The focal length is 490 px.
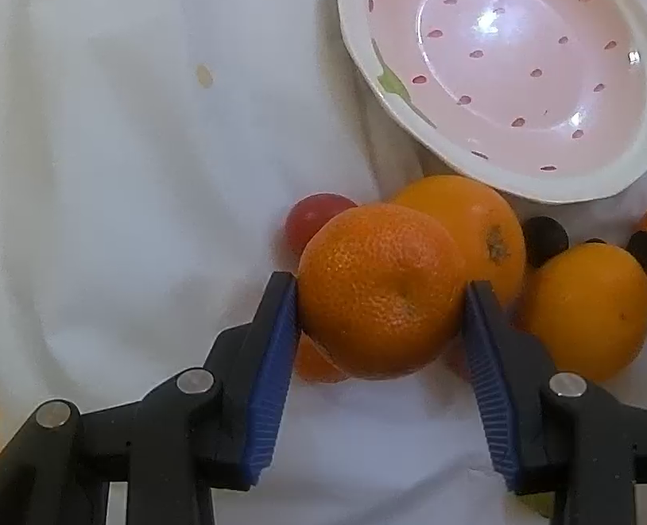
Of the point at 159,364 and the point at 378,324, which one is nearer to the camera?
the point at 378,324

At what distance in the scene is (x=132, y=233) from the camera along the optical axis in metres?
0.18

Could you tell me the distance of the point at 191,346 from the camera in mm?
183

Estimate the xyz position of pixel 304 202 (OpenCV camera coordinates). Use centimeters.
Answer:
(-0.7, -2.3, 18.6)

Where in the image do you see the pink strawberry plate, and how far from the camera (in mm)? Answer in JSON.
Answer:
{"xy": [369, 40], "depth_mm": 201}

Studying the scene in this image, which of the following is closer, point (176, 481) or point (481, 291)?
point (176, 481)

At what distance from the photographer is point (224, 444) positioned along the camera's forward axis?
3.00 inches

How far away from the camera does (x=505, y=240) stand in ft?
0.56

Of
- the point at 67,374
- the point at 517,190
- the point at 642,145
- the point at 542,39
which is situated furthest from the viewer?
the point at 542,39

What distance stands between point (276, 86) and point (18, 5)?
15.5 centimetres

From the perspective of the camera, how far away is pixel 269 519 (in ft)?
0.57

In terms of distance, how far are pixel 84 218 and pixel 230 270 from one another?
62 millimetres

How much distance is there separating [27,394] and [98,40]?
153mm

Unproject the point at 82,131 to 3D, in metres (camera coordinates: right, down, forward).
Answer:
(-0.099, -0.048, 0.176)

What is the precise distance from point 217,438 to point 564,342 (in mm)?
150

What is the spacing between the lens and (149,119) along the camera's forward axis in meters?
0.18

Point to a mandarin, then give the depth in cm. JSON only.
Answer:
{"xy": [383, 290], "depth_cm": 11.0}

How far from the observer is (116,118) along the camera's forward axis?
0.18 metres

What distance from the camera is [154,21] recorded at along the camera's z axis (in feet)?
0.59

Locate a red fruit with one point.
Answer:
(319, 216)
